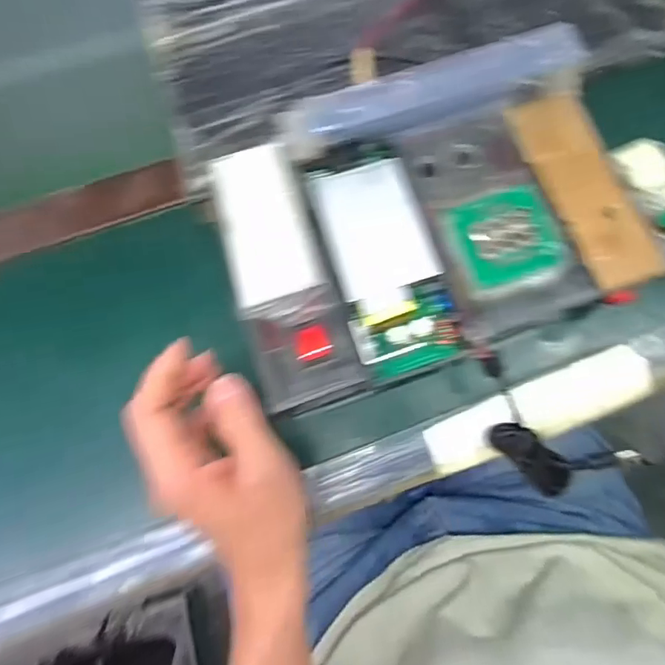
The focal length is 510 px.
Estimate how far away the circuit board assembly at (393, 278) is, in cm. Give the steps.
Endpoints: (348, 147), (419, 372)
Real size ≈ 16.3 cm
Apparent size = √((419 − 348)² + (372 − 147)²) = 236 px
Distance = focal length × real size ÷ apparent size = 510 × 16.3 ÷ 236 = 35.2 cm
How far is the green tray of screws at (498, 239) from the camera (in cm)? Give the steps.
Endpoints: (454, 256), (557, 222)
Real size ≈ 7.8 cm
Apparent size = √((557 − 454)² + (256 − 222)²) = 108 px
Distance = focal length × real size ÷ apparent size = 510 × 7.8 ÷ 108 = 36.8 cm
